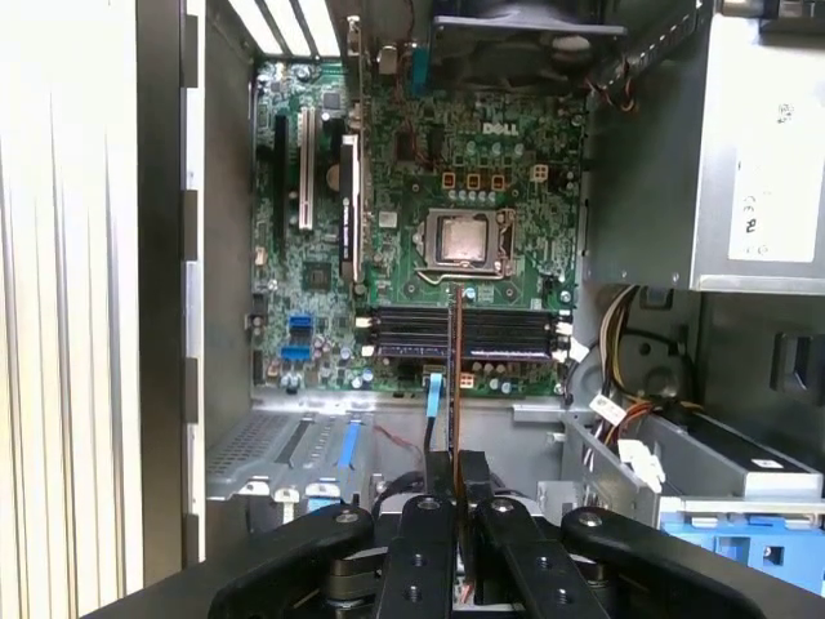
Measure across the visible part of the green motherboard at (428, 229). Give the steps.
True size ≈ 24.3 cm
Opposite edges: (253, 224), (575, 235)
Apparent size = sqrt((575 - 253)^2 + (235 - 224)^2) = 322 px
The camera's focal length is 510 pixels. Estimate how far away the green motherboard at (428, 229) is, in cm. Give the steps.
Depth = focal length * true size / apparent size = 510 * 24.3 / 322 = 38.5 cm
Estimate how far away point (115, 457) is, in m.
0.41
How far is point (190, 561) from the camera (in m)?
0.25
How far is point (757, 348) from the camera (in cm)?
32.7
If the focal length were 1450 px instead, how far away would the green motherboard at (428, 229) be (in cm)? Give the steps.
Depth = focal length * true size / apparent size = 1450 * 24.3 / 322 = 109.4 cm
